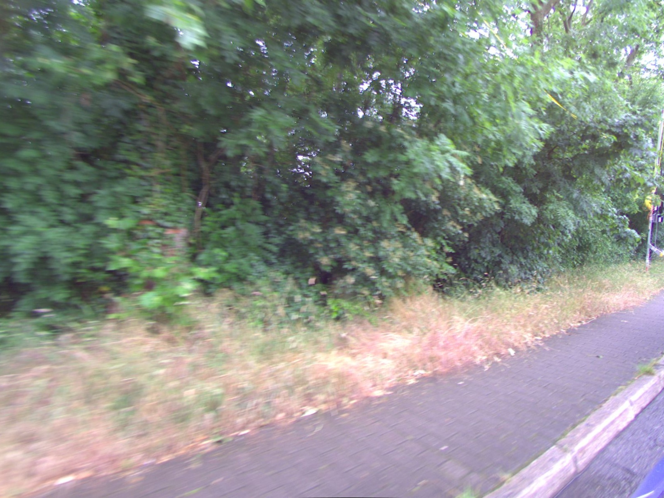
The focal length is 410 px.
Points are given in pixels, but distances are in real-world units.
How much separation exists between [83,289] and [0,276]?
26.8 inches

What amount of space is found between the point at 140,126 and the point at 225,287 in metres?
1.82

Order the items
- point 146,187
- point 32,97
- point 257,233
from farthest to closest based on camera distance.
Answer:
point 257,233, point 146,187, point 32,97

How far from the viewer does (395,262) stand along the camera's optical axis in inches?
201

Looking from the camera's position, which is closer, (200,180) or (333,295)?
(200,180)

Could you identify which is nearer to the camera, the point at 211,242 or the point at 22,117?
the point at 22,117

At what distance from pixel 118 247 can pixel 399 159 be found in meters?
3.06

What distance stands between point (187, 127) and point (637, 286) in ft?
36.5

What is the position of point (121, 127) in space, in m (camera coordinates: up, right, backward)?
(1.20, -2.14, -4.30)

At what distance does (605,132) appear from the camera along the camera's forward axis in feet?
24.1

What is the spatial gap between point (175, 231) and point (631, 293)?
1019cm

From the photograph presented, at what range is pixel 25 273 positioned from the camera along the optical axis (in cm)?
361

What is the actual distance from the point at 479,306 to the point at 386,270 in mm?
1860

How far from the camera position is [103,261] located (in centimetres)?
383

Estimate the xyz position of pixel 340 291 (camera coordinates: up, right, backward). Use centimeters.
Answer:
(-53, 12, -537)

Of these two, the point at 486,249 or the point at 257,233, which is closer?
the point at 257,233

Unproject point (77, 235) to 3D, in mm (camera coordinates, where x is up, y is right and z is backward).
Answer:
(120, -2225, -3730)

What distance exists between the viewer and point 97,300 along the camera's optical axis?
417 cm

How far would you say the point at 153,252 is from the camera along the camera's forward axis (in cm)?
417

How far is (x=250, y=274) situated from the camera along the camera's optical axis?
4.75 m

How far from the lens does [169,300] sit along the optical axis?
12.2 feet

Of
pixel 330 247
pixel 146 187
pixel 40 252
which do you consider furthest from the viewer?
pixel 330 247

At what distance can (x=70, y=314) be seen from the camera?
3.94 meters
